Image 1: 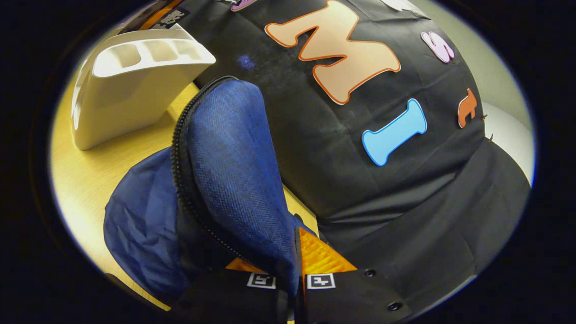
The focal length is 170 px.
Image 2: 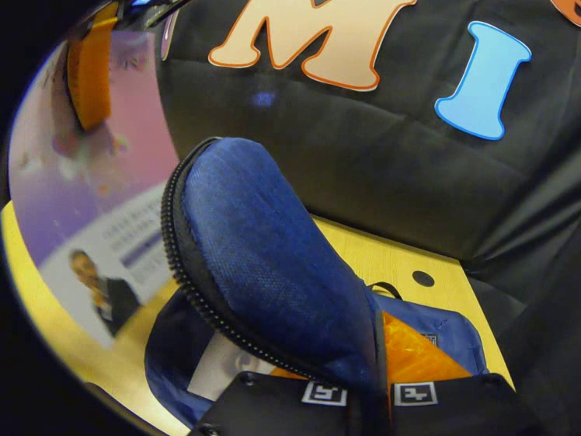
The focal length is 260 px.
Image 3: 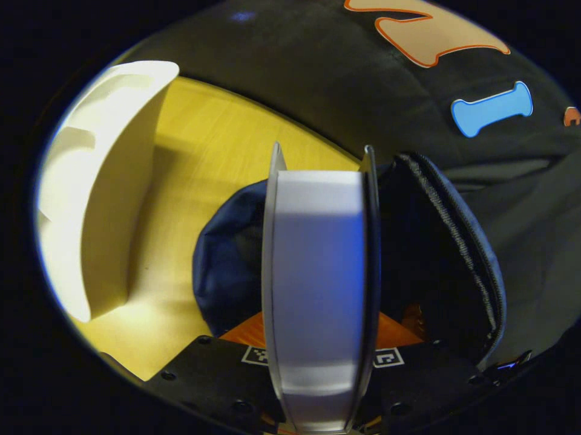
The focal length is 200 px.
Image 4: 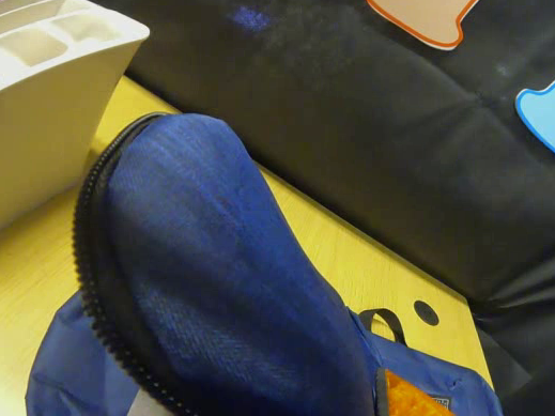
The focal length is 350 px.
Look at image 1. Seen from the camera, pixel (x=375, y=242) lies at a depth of 61 cm.
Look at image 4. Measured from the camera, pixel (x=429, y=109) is 40 cm away.
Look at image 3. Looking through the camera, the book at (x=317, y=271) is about 7 cm away.
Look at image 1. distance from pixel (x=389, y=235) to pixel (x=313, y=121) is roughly 69 cm
